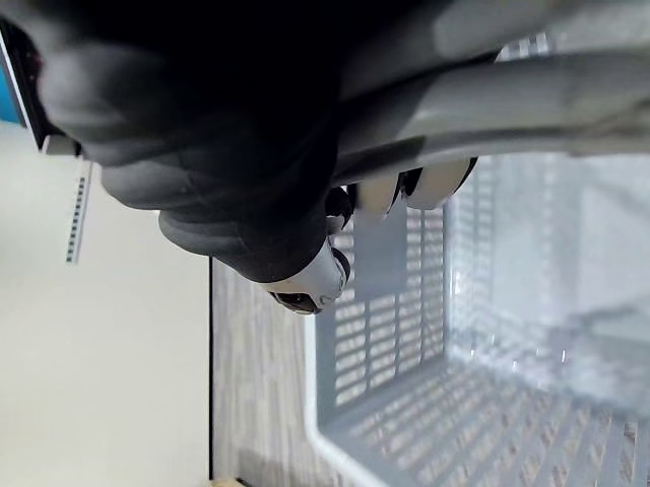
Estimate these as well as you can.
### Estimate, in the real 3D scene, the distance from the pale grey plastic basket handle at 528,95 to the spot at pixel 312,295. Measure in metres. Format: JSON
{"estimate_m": 0.089}

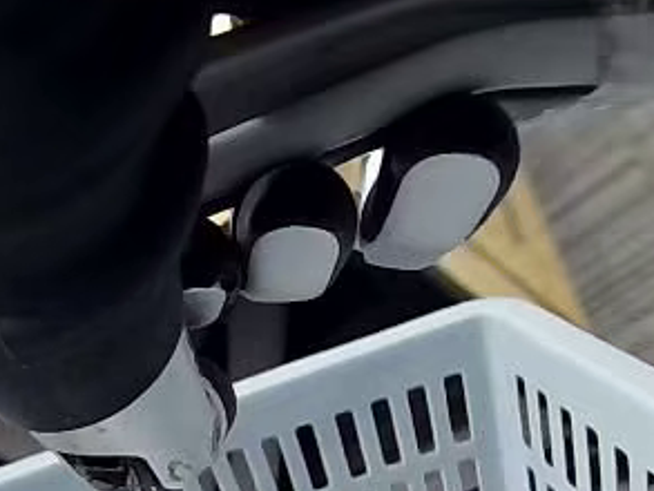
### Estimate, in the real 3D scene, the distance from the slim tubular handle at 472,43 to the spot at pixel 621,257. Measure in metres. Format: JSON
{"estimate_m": 1.043}

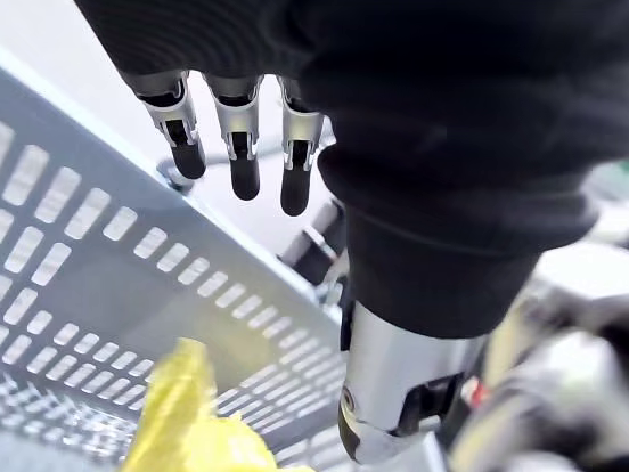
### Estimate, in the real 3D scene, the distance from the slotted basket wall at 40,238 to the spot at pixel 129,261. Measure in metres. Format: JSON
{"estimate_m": 0.040}

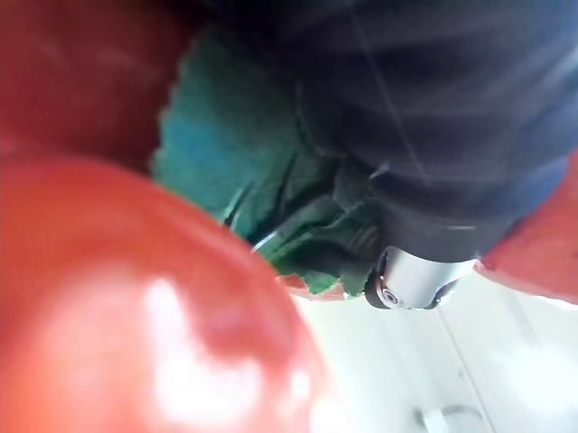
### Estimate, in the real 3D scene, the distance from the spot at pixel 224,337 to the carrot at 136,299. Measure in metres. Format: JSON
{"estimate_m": 0.036}

